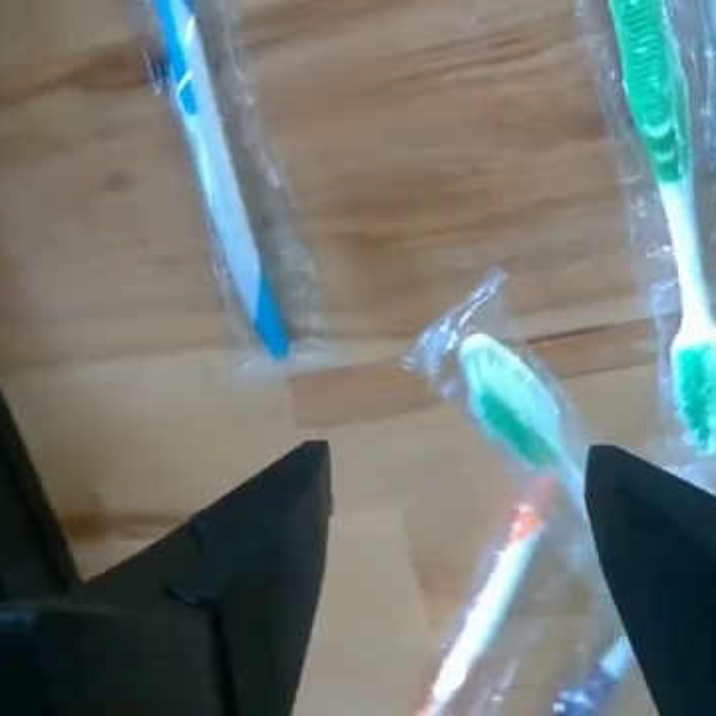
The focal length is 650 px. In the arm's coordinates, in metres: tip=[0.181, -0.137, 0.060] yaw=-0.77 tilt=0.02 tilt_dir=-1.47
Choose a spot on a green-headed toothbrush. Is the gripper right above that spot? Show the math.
Green-headed toothbrush: at (510, 404)
Going straight down, the gripper lands at: (432, 353)
Error right in the picture ≈ 0.014 m
Error up in the picture ≈ 0.001 m
Picture right, in the arm's axes = (cos(yaw), sin(yaw)) = (cos(-0.77), sin(-0.77)) = (0.718, -0.696)
Picture up, in the arm's axes = (-sin(yaw), cos(yaw)) = (0.696, 0.718)
Move = error right × picture right + error up × picture up = 0.014 × (0.718, -0.696) + 0.001 × (0.696, 0.718) = (0.011, -0.009) m
Target = tip + move = (0.181, -0.137) + (0.011, -0.009) = (0.192, -0.146) m
Distance to move = √(0.011² + (-0.009)²) = 0.014 m
Lined up (within 0.02 m)? 0.014 < 0.02, so yes
